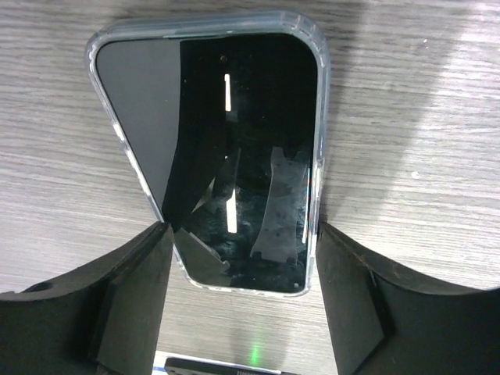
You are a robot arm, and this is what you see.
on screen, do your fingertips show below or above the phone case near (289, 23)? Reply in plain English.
The fingertips appear below the phone case near (289, 23) in the photo.
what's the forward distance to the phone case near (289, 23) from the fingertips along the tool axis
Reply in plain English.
The axial distance from the jaws to the phone case near (289, 23) is 0.3 inches.
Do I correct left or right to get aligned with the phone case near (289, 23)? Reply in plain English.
Aligning the TCP with the phone case near (289, 23) requires a shift to the right.
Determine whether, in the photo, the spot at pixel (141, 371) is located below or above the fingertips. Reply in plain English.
In the photo, the spot at pixel (141, 371) is below the fingertips.
